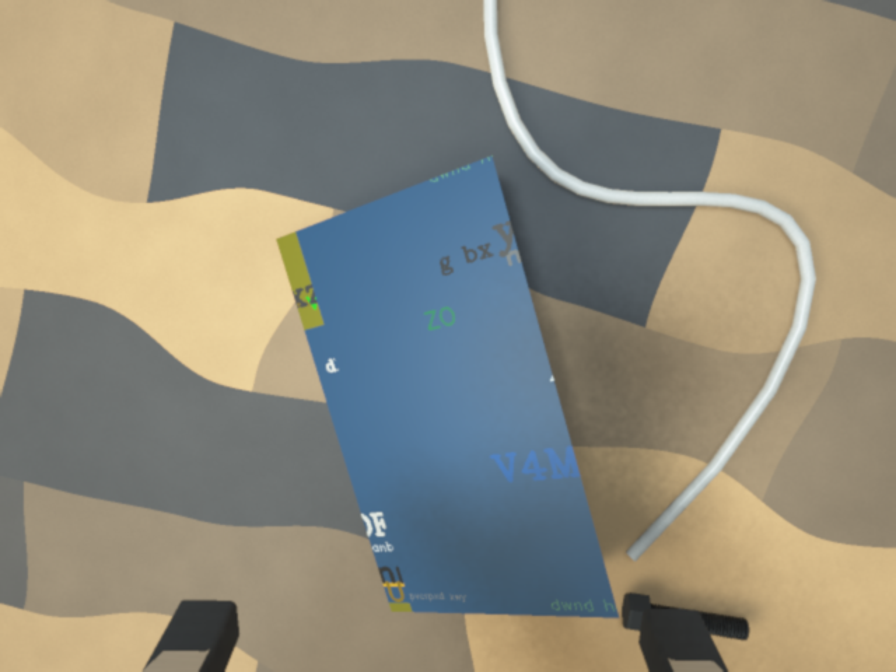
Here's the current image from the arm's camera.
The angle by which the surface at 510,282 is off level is 25 degrees.
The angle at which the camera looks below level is 82 degrees.
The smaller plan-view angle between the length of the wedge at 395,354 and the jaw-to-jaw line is 73 degrees.
